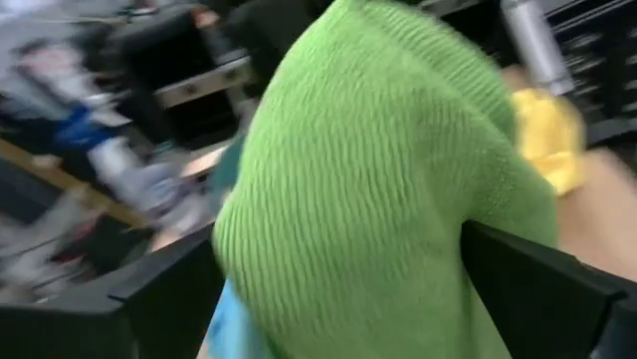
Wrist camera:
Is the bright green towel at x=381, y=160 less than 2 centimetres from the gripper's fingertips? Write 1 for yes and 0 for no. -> 0
